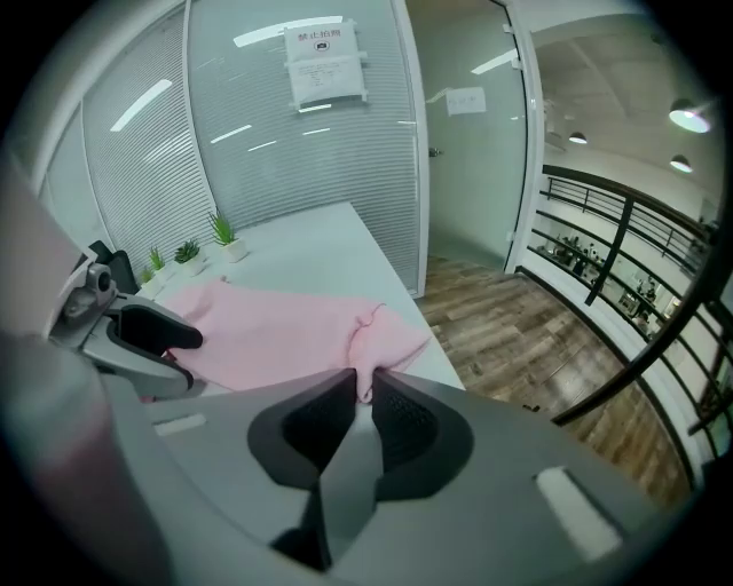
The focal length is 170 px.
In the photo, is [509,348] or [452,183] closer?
[509,348]

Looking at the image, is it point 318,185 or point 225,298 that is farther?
point 318,185

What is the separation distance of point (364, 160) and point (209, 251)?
810 mm

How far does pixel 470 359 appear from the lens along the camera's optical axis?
813 mm

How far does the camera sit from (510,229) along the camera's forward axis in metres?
1.14

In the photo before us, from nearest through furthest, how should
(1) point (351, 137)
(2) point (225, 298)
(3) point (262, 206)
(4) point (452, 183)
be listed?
(2) point (225, 298)
(1) point (351, 137)
(3) point (262, 206)
(4) point (452, 183)

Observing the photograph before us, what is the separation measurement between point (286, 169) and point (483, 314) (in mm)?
1431

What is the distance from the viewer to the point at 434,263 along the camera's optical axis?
64.12 inches

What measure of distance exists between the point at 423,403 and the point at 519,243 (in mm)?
1764

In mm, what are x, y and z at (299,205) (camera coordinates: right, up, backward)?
(-337, 410, -794)

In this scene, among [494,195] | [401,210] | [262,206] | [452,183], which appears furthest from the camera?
[452,183]

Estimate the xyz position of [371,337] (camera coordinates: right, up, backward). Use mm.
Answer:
(4, -40, -135)

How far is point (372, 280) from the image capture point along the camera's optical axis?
0.674ft

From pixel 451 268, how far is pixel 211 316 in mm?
1691

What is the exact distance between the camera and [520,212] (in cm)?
106.1

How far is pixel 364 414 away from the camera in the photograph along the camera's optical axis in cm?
10.4

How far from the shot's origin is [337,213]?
22.17 inches

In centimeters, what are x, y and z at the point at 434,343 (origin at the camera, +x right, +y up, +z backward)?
(5.4, -4.5, -12.8)

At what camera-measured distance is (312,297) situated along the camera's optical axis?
190mm

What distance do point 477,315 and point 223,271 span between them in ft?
4.28

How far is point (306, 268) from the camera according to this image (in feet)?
0.85

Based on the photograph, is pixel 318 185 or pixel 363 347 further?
pixel 318 185

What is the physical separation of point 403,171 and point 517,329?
1.16 meters
